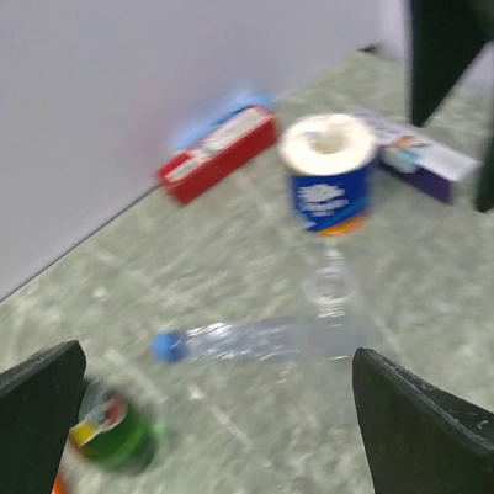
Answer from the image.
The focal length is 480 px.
With x growing to the right, is centre_x minus the dark green bottle at pixel column 111, row 434's x greater than zero?
Answer:
Yes
Suppose the photo is turned upside down. Does the blue cap at pixel column 166, row 344 end up nearer the top than the dark green bottle at pixel column 111, row 434?
Answer:
No
Sweeping your gaze down the frame from its upper edge, which would you notice first, the dark green bottle at pixel column 111, row 434 or the blue cap at pixel column 166, row 344?
Answer:
The blue cap
